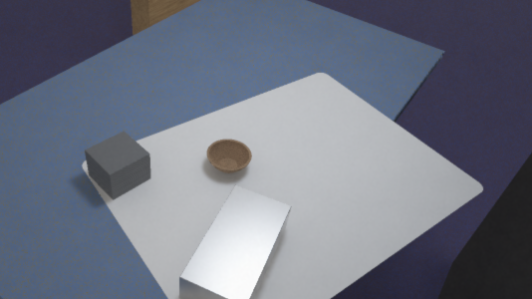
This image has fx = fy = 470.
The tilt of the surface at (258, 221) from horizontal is 0°.
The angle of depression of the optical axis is 42°.
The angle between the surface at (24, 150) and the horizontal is 0°.
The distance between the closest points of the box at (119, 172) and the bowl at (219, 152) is 10.3cm.
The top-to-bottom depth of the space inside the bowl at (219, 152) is 2.7cm.
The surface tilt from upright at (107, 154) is 90°.
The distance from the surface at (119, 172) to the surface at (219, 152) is 20.3cm.
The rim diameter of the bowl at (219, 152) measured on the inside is 7.3cm.
